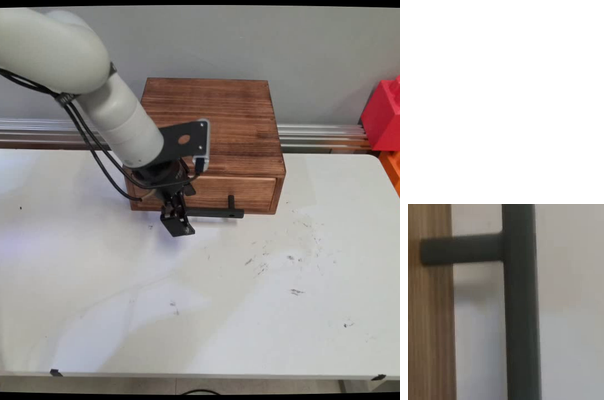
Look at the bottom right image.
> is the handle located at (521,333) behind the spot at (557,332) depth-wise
no
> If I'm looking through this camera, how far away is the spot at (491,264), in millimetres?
approx. 316 millimetres
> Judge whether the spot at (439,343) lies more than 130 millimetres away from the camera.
yes
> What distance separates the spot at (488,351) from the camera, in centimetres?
approx. 30.7 centimetres
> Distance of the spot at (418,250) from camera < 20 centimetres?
no
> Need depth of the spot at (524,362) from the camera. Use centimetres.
approx. 23.5 centimetres
